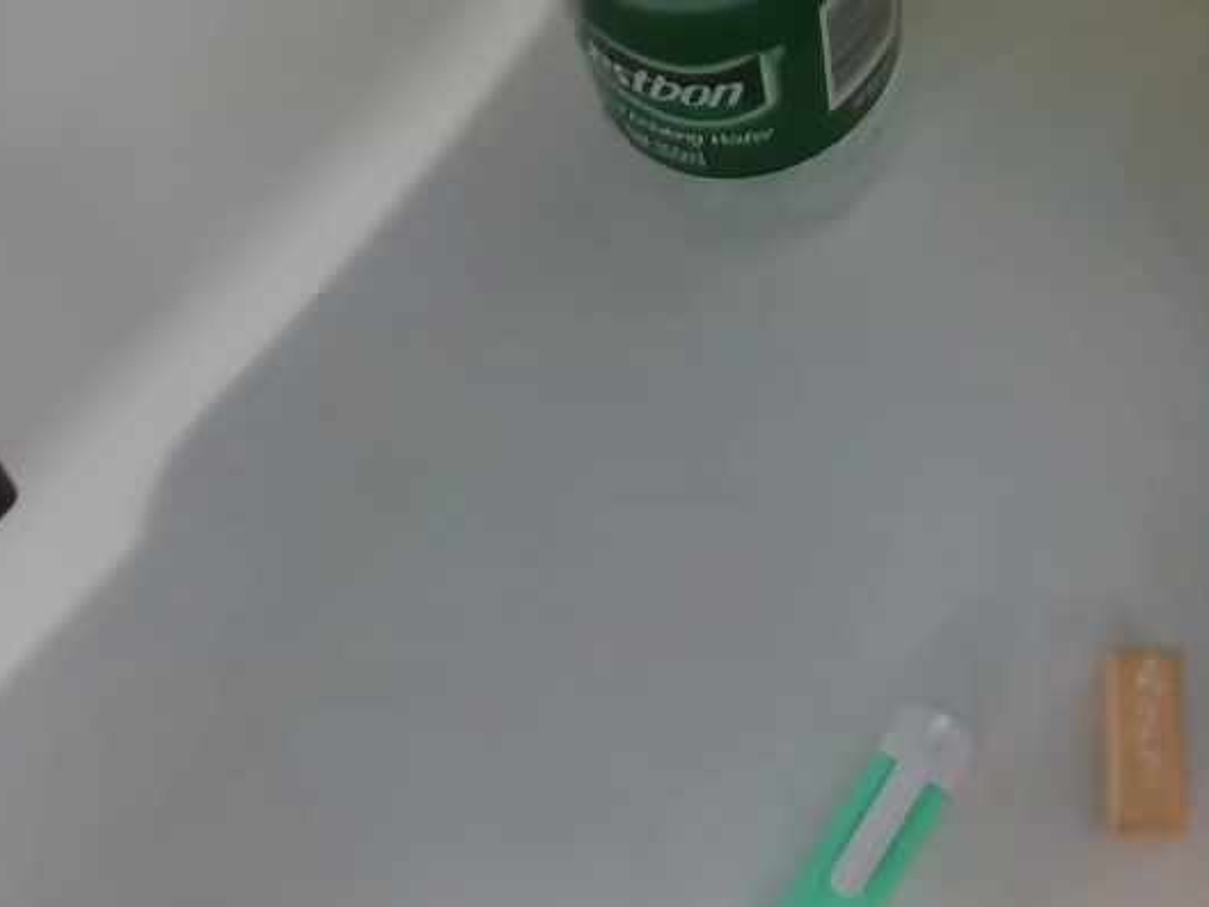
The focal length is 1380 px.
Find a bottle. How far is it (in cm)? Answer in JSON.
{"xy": [731, 90], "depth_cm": 23.3}
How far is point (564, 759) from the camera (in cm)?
26.8
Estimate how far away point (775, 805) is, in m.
0.258
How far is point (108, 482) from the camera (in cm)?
30.2
